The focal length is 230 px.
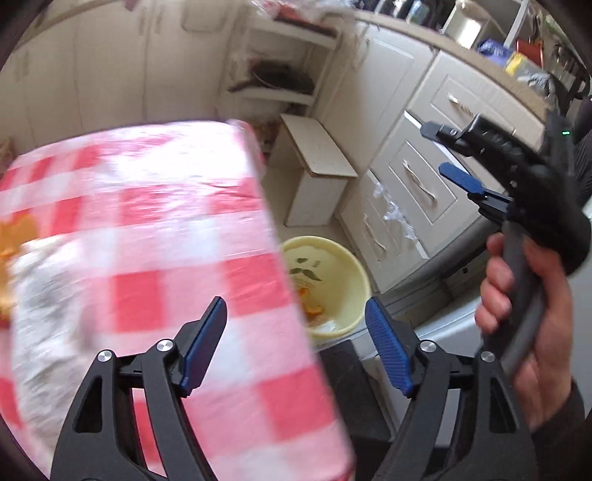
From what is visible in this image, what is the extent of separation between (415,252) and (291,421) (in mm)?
527

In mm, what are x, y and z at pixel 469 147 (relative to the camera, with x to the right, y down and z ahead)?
(136, -72, 126)

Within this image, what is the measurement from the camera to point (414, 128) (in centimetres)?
48.1

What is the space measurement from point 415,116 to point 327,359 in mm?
711

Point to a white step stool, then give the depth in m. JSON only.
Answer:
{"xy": [315, 173], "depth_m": 0.629}

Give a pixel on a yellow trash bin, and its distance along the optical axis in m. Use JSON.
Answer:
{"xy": [333, 281], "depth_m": 0.554}

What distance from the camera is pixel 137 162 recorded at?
0.240 metres

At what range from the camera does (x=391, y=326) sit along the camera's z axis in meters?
0.086

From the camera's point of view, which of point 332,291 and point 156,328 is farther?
point 332,291

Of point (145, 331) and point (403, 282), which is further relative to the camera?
point (403, 282)

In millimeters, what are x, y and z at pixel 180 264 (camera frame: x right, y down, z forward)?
(-105, 22, 191)

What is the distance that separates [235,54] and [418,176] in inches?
31.38

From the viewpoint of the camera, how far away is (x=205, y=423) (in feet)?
0.390

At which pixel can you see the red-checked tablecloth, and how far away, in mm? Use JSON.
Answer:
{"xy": [155, 221], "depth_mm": 206}

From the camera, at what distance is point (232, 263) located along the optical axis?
0.208 meters

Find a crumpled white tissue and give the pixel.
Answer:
[48,296]

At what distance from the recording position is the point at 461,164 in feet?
1.272

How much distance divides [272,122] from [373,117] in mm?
478

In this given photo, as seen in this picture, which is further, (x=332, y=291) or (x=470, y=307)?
(x=332, y=291)

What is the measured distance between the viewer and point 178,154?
0.882 ft

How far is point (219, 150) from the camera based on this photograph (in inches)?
11.61
